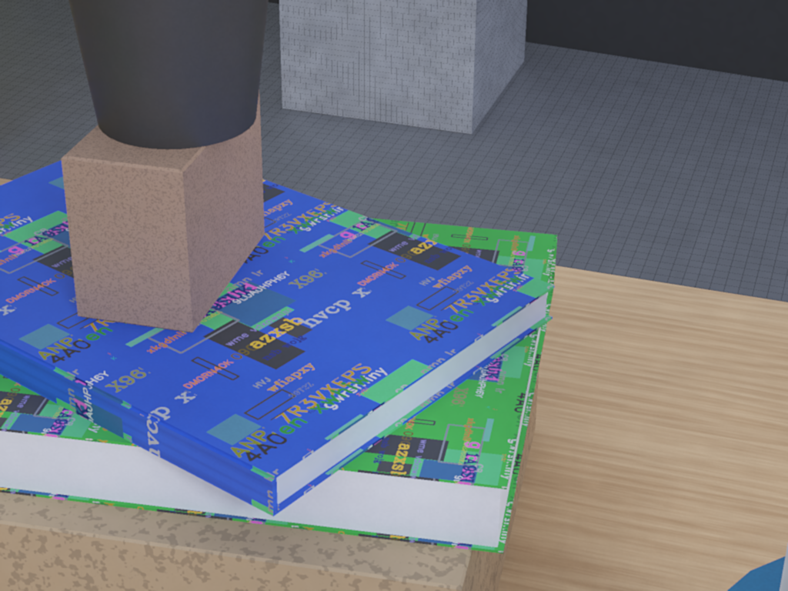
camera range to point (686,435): 0.668 m
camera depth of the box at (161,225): 0.491 m
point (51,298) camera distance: 0.529 m
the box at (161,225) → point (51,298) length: 0.062 m
